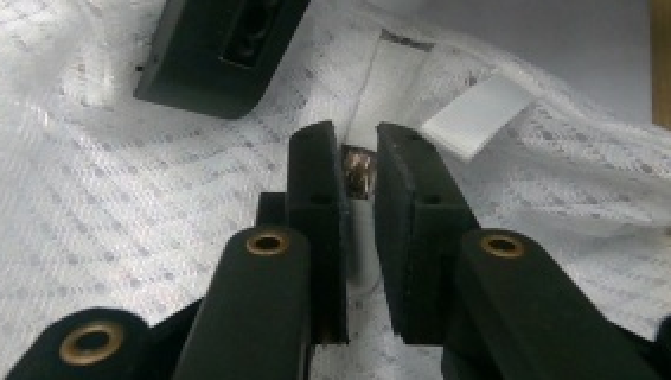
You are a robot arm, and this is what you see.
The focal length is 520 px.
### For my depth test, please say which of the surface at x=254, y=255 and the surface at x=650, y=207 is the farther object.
the surface at x=650, y=207

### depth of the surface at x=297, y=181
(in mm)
88 mm

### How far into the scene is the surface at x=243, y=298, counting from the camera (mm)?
63 mm

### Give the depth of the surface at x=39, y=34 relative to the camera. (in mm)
136 mm

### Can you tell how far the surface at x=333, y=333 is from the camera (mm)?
83 mm

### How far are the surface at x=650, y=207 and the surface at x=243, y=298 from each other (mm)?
105 mm

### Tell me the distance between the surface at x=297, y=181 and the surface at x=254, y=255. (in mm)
20 mm

